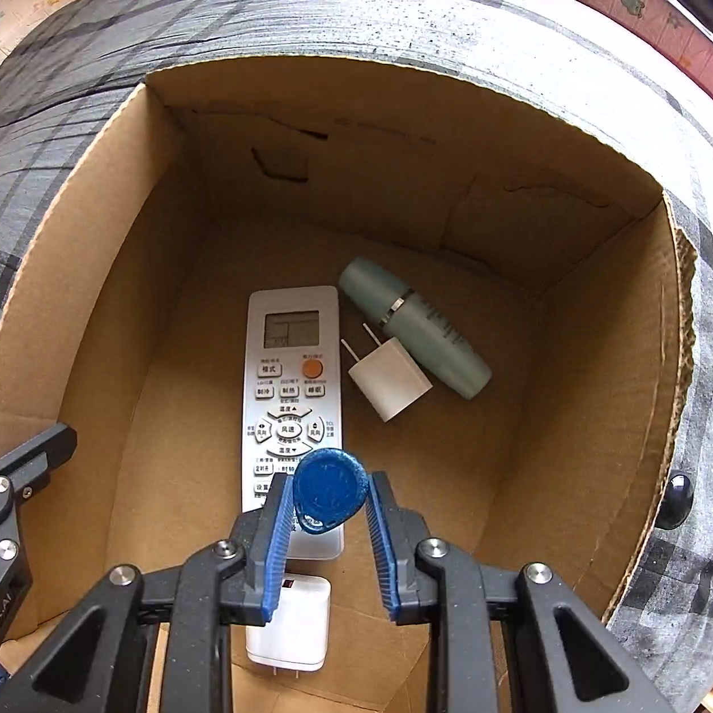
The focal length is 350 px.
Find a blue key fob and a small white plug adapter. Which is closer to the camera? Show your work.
Blue key fob: at (328, 490), depth ≈ 11.9 cm
Small white plug adapter: at (391, 385), depth ≈ 15.3 cm
Comparison: 11.9 < 15.3
Closer to the camera: blue key fob
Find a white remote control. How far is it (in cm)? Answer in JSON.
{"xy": [293, 396], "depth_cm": 16.1}
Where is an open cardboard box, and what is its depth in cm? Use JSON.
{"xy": [71, 317], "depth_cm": 11.1}
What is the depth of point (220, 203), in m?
0.188
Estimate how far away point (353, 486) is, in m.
0.118
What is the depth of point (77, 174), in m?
0.087
